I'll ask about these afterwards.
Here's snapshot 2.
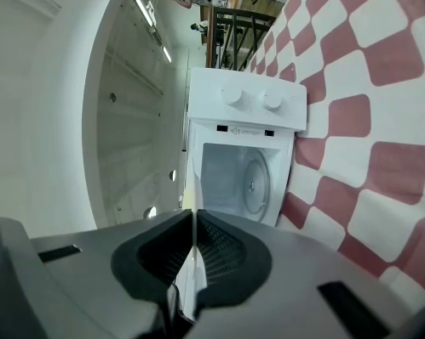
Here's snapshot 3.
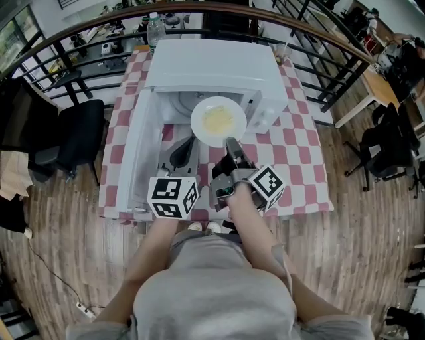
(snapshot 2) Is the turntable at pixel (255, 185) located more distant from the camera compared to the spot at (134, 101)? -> no
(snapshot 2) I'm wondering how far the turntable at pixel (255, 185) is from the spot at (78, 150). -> approximately 1.55 m
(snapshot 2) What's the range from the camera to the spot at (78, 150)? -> approximately 0.89 m
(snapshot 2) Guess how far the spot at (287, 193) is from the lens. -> approximately 0.32 m
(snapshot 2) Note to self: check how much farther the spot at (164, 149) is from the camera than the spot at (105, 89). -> approximately 3.47 m
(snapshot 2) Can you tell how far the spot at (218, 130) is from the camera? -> approximately 0.26 m
